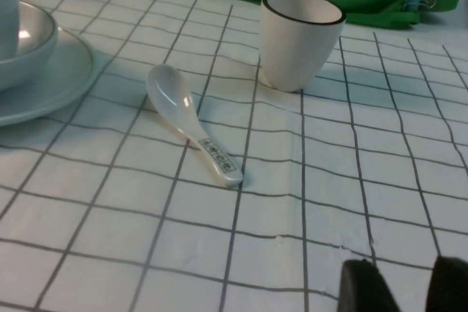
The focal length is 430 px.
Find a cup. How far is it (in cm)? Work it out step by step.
Pixel: (300, 33)
Opposite edges: (260, 44), (335, 44)
Apparent size = 335 - 260 = 75 px
Physical size ~ 6.8 cm
Depth = focal length * physical size / apparent size = 430 * 6.8 / 75 = 39.0 cm
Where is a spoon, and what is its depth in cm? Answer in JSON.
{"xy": [168, 91], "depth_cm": 37.1}
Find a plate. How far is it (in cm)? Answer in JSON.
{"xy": [34, 99], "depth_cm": 34.5}
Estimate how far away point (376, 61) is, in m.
0.520
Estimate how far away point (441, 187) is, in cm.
36.0
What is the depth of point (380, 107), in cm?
44.2
